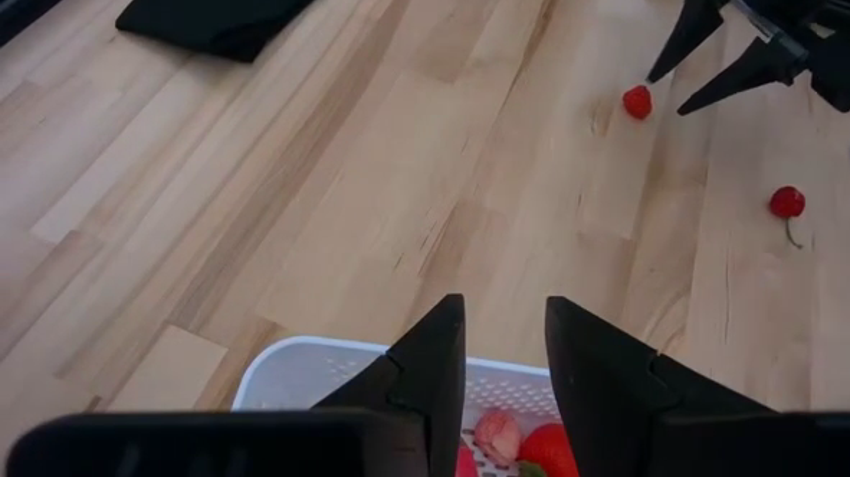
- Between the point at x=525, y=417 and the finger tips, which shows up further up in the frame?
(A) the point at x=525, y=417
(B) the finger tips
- B
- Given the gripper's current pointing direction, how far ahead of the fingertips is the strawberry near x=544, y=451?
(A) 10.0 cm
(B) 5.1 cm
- A
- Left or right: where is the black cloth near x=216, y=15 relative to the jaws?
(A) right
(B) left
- B
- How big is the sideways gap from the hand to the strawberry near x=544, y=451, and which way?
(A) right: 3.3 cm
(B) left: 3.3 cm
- A
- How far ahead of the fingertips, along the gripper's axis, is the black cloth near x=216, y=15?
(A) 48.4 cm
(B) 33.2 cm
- B
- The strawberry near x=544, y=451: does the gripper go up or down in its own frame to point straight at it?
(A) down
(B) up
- A
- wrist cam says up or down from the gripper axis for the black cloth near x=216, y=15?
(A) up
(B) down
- A
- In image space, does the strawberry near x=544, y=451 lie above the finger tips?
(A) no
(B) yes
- A
